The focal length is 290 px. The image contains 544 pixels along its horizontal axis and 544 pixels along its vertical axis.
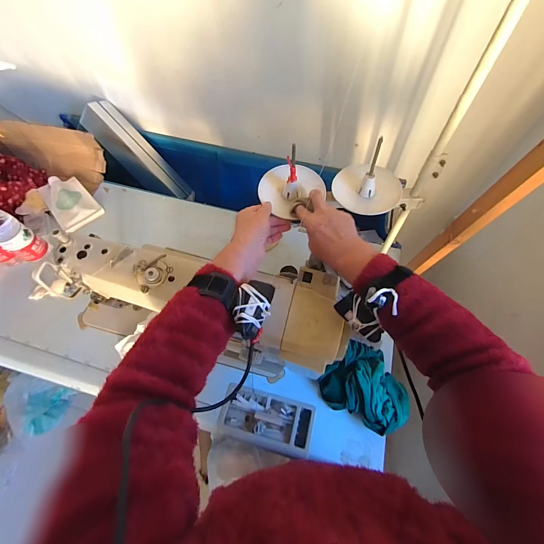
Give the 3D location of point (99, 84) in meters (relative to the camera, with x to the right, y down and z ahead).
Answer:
(-0.537, -0.584, 0.897)

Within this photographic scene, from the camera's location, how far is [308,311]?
0.479 m

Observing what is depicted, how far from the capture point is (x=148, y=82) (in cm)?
85.0

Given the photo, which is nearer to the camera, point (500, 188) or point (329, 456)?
point (500, 188)

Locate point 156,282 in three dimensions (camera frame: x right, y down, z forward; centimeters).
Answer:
(-19.0, 1.7, 49.4)

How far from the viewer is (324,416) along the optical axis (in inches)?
24.05

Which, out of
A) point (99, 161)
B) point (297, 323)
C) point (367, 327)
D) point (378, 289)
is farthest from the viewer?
point (99, 161)

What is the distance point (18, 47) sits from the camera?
2.844ft

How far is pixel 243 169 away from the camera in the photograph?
101.7cm

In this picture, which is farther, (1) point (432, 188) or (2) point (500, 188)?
(1) point (432, 188)

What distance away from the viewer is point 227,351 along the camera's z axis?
0.594m

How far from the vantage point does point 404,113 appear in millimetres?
709

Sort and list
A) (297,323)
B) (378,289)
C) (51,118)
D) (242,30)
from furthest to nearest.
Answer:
(51,118), (242,30), (297,323), (378,289)

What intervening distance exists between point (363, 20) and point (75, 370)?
0.968m

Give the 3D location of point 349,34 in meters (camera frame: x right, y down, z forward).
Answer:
(0.166, -0.512, 0.598)

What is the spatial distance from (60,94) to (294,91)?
817 millimetres

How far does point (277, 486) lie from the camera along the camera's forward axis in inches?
11.21

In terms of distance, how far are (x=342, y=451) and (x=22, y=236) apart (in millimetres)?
824

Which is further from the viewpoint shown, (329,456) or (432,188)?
(432,188)

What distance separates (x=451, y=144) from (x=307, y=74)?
426 mm

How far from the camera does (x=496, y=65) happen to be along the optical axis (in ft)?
1.937

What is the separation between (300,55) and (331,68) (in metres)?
0.078

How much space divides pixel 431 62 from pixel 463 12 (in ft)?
0.298
